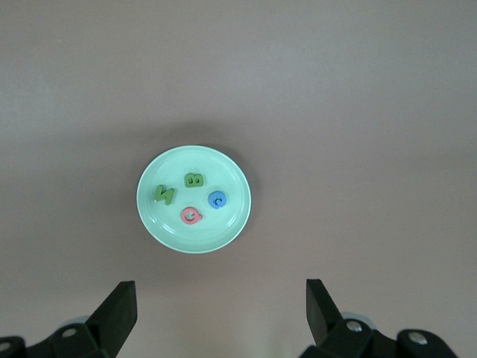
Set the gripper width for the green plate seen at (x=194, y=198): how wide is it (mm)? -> 198 millimeters
